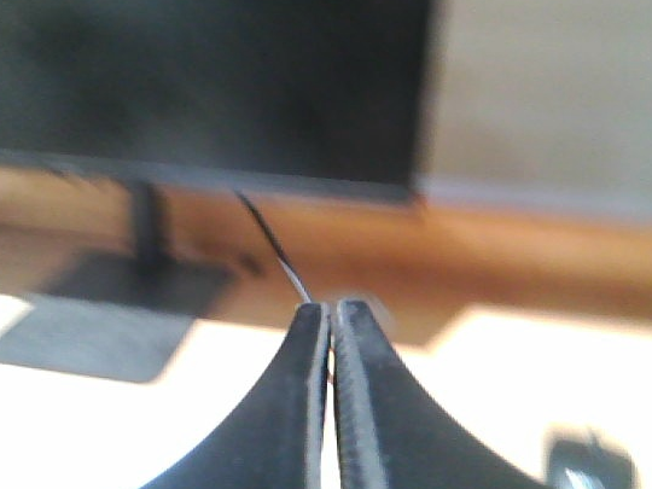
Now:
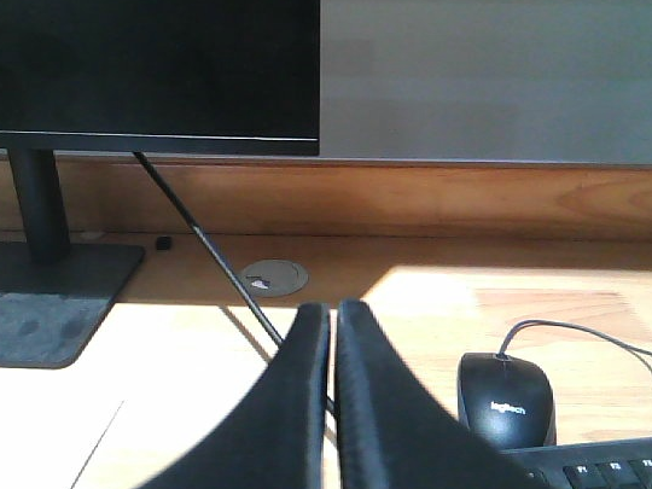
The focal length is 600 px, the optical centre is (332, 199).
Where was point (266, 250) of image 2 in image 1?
[348, 283]
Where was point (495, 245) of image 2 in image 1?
[590, 304]
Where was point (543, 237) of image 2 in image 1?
[645, 300]
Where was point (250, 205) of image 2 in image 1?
[336, 236]
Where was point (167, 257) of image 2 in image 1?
[253, 282]
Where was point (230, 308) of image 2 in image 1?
hidden
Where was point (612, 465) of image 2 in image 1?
out of view
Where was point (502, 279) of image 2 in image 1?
[596, 343]
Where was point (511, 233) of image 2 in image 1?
[609, 292]
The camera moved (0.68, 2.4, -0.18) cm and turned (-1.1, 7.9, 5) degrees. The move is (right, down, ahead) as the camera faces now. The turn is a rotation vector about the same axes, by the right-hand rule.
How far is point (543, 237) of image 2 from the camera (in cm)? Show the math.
In image 1: (645, 300)
Lens distortion: small
Without the rotation = (645, 300) rotated by (1.1, -7.9, -5) degrees = (552, 260)
Shift in y = 260 − 237 = 23 px
Pixels from centre = 260 − 199 = 61 px
Depth = (focal length × move down − pixels from centre × move ahead) ÷ shift = (600 × 2.4 − 61 × (-0.18)) ÷ 23 = (1440 − (-10.98)) ÷ 23 = 1450.98 ÷ 23 = 63.1 cm
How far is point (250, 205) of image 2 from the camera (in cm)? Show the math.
In image 1: (336, 236)
Lens distortion: small
Without the rotation = (336, 236) rotated by (1.1, -7.9, -5) degrees = (256, 228)
Shift in y = 228 − 205 = 23 px
Pixels from centre = 228 − 199 = 29 px
Depth = (focal length × move down − pixels from centre × move ahead) ÷ shift = (600 × 2.4 − 29 × (-0.18)) ÷ 23 = (1440 − (-5.22)) ÷ 23 = 1445.22 ÷ 23 = 62.8 cm
